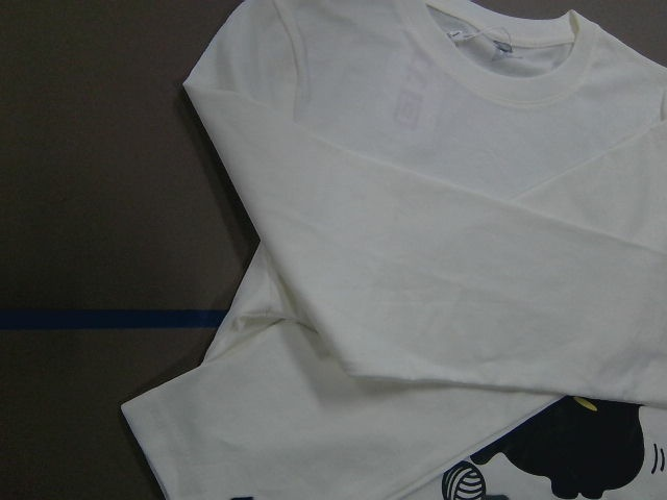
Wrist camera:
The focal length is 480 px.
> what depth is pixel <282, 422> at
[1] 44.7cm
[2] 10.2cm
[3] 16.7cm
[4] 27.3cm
4
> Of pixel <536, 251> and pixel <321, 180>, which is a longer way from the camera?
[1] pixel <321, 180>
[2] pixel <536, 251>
2
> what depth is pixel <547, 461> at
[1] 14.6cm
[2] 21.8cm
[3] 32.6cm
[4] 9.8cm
3
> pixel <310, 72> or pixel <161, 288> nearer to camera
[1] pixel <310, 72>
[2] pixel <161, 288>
2
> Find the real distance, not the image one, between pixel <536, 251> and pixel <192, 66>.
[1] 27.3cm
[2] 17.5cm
1
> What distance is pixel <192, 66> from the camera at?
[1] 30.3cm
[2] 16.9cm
1
